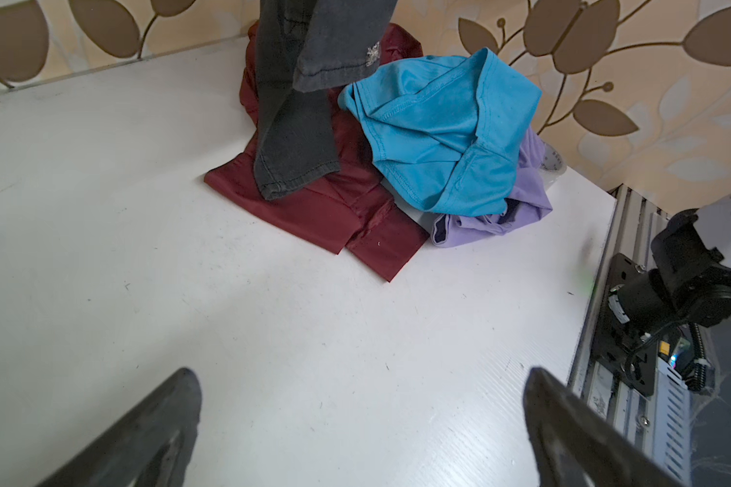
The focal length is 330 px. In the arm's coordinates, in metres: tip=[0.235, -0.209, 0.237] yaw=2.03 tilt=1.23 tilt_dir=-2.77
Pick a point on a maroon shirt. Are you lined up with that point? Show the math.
Maroon shirt: at (343, 212)
Going straight down, the gripper lands at: (291, 478)
Error right in the picture ≈ 0.028 m
Error up in the picture ≈ 0.243 m
Picture right, in the arm's axes = (cos(yaw), sin(yaw)) = (cos(2.03), sin(2.03)) = (-0.443, 0.896)
Picture up, in the arm's axes = (-sin(yaw), cos(yaw)) = (-0.896, -0.443)
Move = error right * picture right + error up * picture up = 0.028 * (-0.443, 0.896) + 0.243 * (-0.896, -0.443) = (-0.230, -0.083) m
Target = tip + move = (0.235, -0.209) + (-0.230, -0.083) = (0.005, -0.292) m
Distance to move = sqrt((-0.230)^2 + (-0.083)^2) = 0.245 m
Lined up (within 0.02 m)? 0.245 >= 0.02, so no
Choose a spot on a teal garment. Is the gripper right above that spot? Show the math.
Teal garment: at (444, 113)
Going straight down, the gripper lands at: (291, 478)
Error right in the picture ≈ 0.145 m
Error up in the picture ≈ 0.356 m
Picture right, in the arm's axes = (cos(yaw), sin(yaw)) = (cos(2.03), sin(2.03)) = (-0.443, 0.896)
Picture up, in the arm's axes = (-sin(yaw), cos(yaw)) = (-0.896, -0.443)
Move = error right * picture right + error up * picture up = 0.145 * (-0.443, 0.896) + 0.356 * (-0.896, -0.443) = (-0.383, -0.028) m
Target = tip + move = (0.235, -0.209) + (-0.383, -0.028) = (-0.148, -0.237) m
Distance to move = sqrt((-0.383)^2 + (-0.028)^2) = 0.384 m
Lined up (within 0.02 m)? 0.384 >= 0.02, so no
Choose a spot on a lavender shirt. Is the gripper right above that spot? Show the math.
Lavender shirt: at (457, 230)
Going straight down, the gripper lands at: (291, 478)
Error right in the picture ≈ 0.180 m
Error up in the picture ≈ 0.239 m
Picture right, in the arm's axes = (cos(yaw), sin(yaw)) = (cos(2.03), sin(2.03)) = (-0.443, 0.896)
Picture up, in the arm's axes = (-sin(yaw), cos(yaw)) = (-0.896, -0.443)
Move = error right * picture right + error up * picture up = 0.180 * (-0.443, 0.896) + 0.239 * (-0.896, -0.443) = (-0.294, 0.055) m
Target = tip + move = (0.235, -0.209) + (-0.294, 0.055) = (-0.059, -0.154) m
Distance to move = sqrt((-0.294)^2 + 0.055^2) = 0.299 m
Lined up (within 0.02 m)? 0.299 >= 0.02, so no
